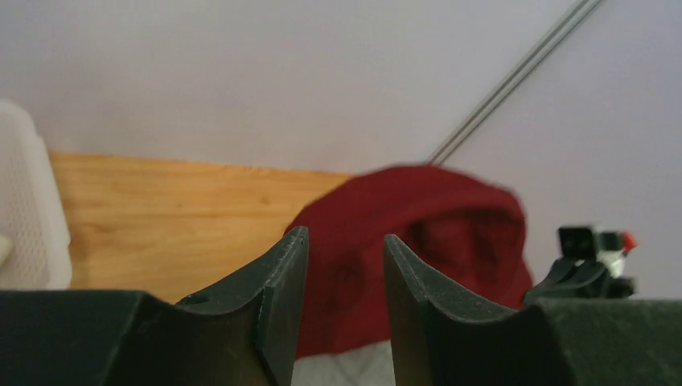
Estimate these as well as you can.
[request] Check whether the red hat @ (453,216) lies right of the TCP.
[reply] yes
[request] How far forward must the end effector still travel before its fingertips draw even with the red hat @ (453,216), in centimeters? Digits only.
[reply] 5.5
